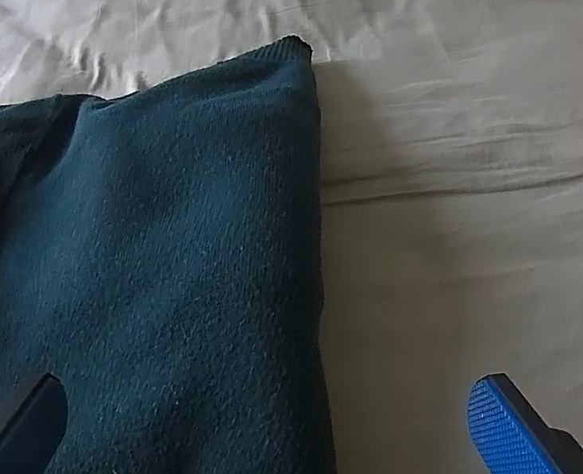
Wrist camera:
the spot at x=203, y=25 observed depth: 16 inches
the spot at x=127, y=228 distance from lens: 10 inches
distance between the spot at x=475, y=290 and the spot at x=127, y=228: 7 inches
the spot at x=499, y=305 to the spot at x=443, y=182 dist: 3 inches
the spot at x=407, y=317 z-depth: 9 inches
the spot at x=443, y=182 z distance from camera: 11 inches
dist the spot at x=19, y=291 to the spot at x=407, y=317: 8 inches
